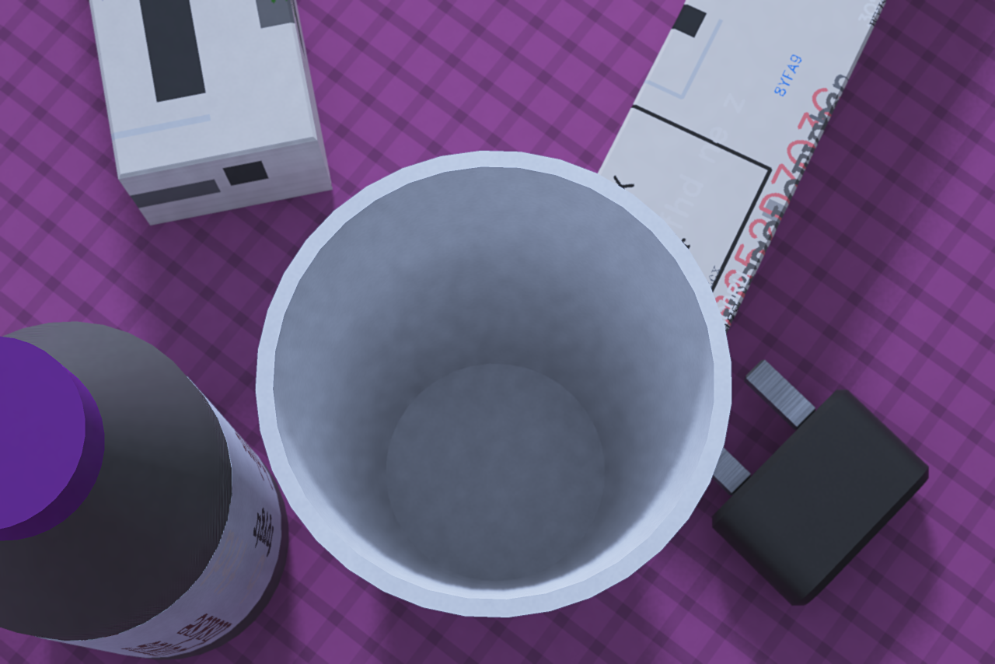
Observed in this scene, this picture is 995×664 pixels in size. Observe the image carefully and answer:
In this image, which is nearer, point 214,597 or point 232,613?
point 214,597

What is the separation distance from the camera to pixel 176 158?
383 millimetres

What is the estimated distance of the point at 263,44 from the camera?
389 mm

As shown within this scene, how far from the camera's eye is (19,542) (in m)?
0.272

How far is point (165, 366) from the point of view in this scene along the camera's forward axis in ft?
0.992

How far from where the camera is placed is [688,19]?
15.49 inches

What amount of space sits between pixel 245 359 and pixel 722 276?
0.117m

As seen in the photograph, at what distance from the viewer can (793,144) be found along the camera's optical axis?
0.386 m

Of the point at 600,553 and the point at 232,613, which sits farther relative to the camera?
the point at 232,613

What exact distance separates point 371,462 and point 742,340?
9.7cm

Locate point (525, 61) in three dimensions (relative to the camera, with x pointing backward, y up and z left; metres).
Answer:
(-0.428, 0.068, -0.007)

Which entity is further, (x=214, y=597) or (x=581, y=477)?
(x=581, y=477)

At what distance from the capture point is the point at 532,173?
30.4 centimetres

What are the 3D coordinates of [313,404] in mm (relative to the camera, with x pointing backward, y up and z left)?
(-324, -14, 35)

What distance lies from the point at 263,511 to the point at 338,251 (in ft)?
0.247

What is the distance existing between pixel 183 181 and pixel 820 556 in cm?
16.8

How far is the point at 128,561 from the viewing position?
0.286 m
